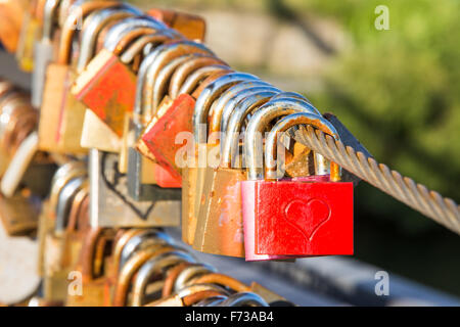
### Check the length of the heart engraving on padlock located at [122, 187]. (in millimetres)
Approximately 37 mm.

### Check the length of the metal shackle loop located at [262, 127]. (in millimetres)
Approximately 32 mm.

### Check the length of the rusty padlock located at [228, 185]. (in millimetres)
Approximately 66 mm.

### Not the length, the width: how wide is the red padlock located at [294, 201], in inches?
Roughly 1.6 in.

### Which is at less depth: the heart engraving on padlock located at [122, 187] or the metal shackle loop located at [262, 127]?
The metal shackle loop is the nearer one.

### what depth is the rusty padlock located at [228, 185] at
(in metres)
Around 0.446 m.

